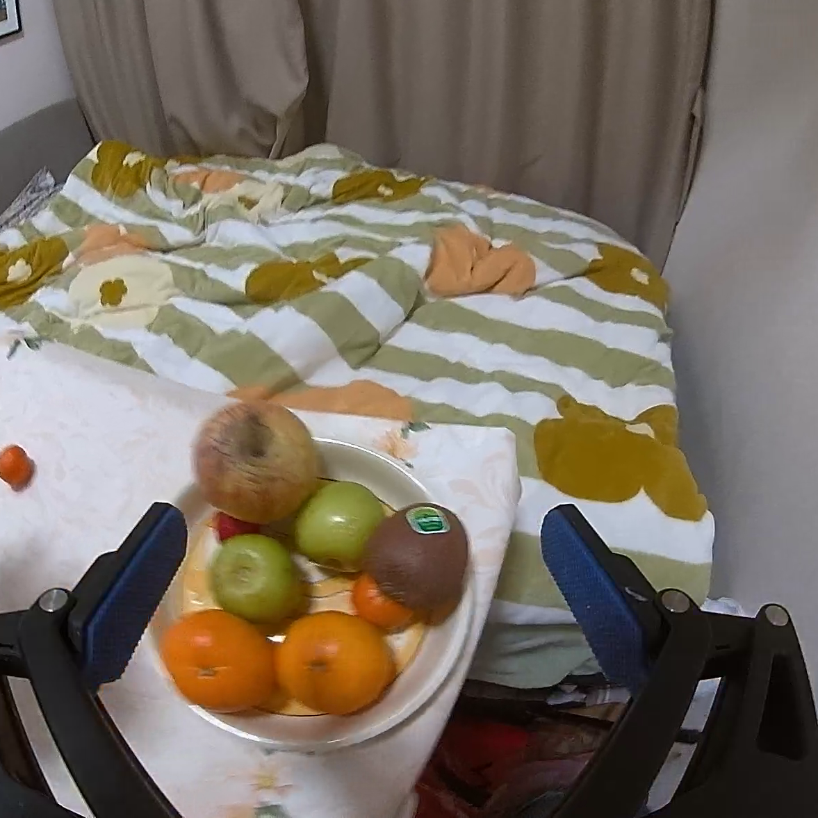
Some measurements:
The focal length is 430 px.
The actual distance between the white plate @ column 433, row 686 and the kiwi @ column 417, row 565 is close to 7.1 centimeters.
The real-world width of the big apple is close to 7.0 centimeters.
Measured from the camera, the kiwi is 19.0 centimeters away.
